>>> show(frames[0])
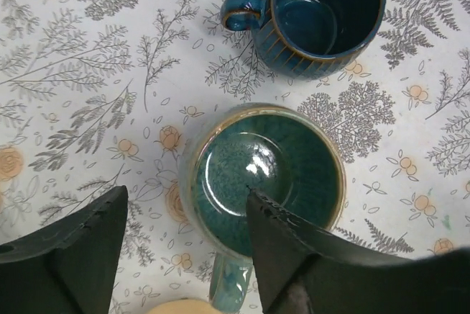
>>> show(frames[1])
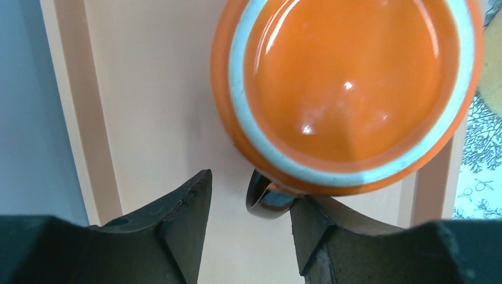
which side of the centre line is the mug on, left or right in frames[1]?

Right

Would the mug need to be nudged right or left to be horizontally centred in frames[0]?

Left

